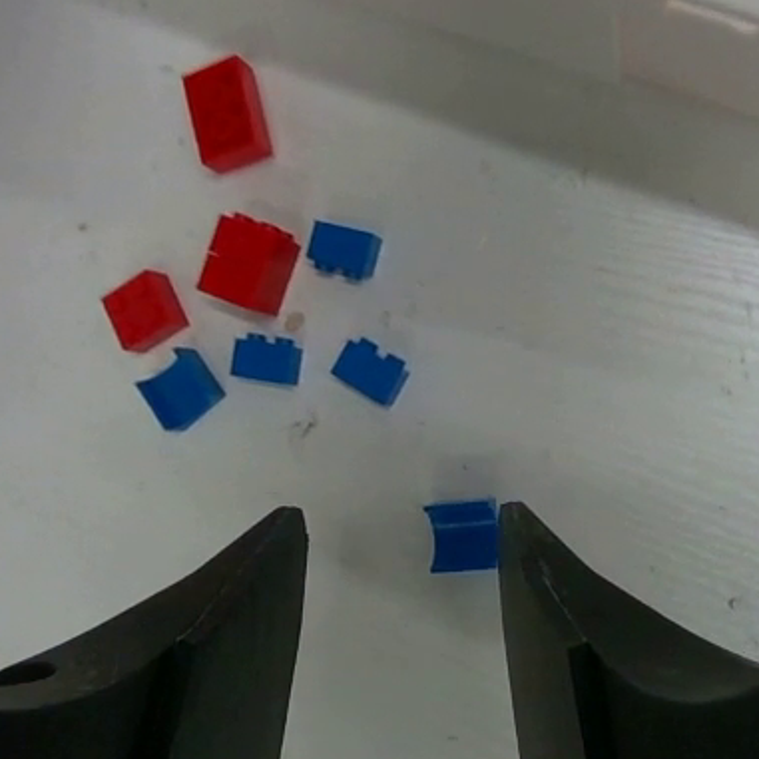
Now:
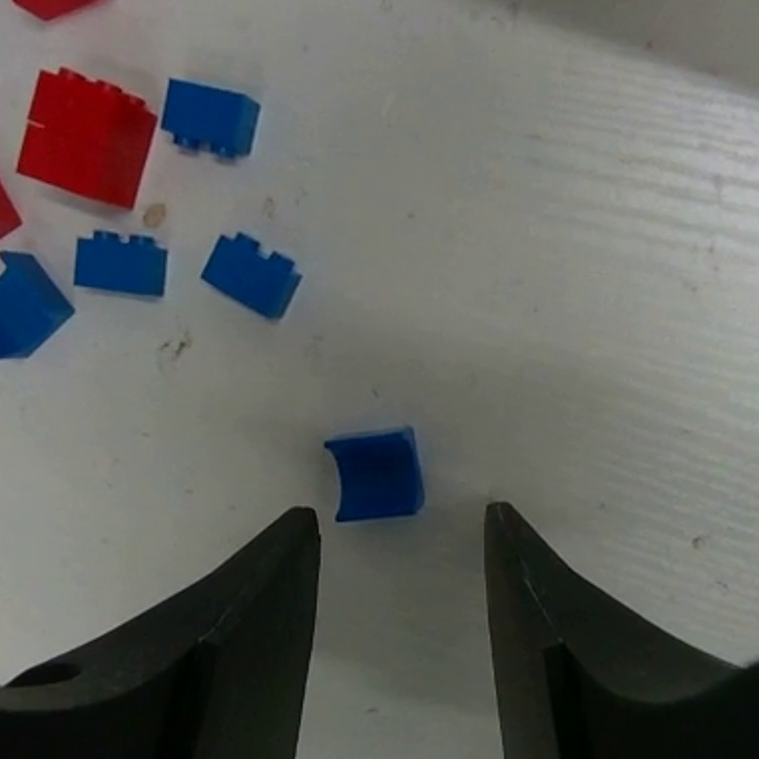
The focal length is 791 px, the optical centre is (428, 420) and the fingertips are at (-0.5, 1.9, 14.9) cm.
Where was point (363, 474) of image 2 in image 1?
[453, 534]
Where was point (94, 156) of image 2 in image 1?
[252, 276]
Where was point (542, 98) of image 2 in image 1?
[606, 239]
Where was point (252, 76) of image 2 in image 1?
[377, 218]
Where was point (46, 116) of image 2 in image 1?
[221, 247]
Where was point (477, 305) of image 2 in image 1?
[550, 400]
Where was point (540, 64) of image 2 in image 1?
[605, 214]
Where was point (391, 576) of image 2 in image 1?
[473, 621]
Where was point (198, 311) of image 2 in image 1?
[324, 398]
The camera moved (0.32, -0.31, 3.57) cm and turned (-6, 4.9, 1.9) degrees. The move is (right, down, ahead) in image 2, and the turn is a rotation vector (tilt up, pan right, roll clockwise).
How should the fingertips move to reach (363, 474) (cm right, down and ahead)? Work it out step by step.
Same point in image 1: (453, 534)
Lens distortion: small
Without the rotation = (453, 534) rotated by (6, -4.9, -1.9) degrees = (388, 451)
Shift in x = 388 - 363 = 25 px
Pixels from centre = 388 - 428 = -40 px
Depth = (focal length * move right - pixels from centre * move ahead) / shift = (791 * 0.32 - (-40) * 3.57) / 25 = (253.12 - (-142.8)) / 25 = 395.92 / 25 = 15.8 cm
Right of the camera = (x - centre x) * depth / focal length = (363 - 428) * 15.8 / 791 = -1.3 cm
Down from the camera = (y - centre y) * depth / focal length = (474 - 420) * 15.8 / 791 = 1.1 cm
From the fingertips = (right, down, depth) - fingertips = (-1.3, 1.1, 15.8) - (-0.5, 1.9, 14.9) = (-0.8, -0.8, 0.9) cm
If I closed now, would that point be between the fingertips? maybe
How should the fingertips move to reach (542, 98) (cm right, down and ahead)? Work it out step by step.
Same point in image 1: (606, 239)
Lens distortion: small
Without the rotation = (606, 239) rotated by (6, -4.9, -1.9) degrees = (533, 148)
Shift in y = 148 - 98 = 50 px
Pixels from centre = 148 - 420 = -272 px
Depth = (focal length * move down - pixels from centre * move ahead) / shift = (791 * (-0.31) - (-272) * 3.57) / 50 = (-245.21 - (-971.04)) / 50 = 725.83 / 50 = 14.5 cm
Right of the camera = (x - centre x) * depth / focal length = (542 - 428) * 14.5 / 791 = 2.1 cm
Down from the camera = (y - centre y) * depth / focal length = (98 - 420) * 14.5 / 791 = -5.9 cm
From the fingertips = (right, down, depth) - fingertips = (2.1, -5.9, 14.5) - (-0.5, 1.9, 14.9) = (2.6, -7.8, -0.4) cm
If I closed now, would that point be between the fingertips? no
